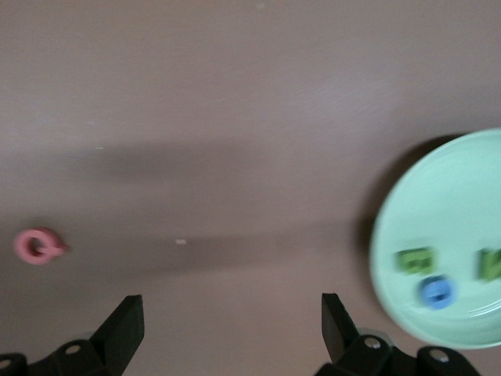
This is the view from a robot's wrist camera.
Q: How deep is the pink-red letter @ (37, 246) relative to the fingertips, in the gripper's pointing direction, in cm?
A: Around 11.1 cm forward.
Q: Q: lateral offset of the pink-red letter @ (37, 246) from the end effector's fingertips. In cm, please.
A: 18.4 cm to the left, more or less.
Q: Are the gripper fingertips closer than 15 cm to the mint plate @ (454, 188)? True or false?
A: false
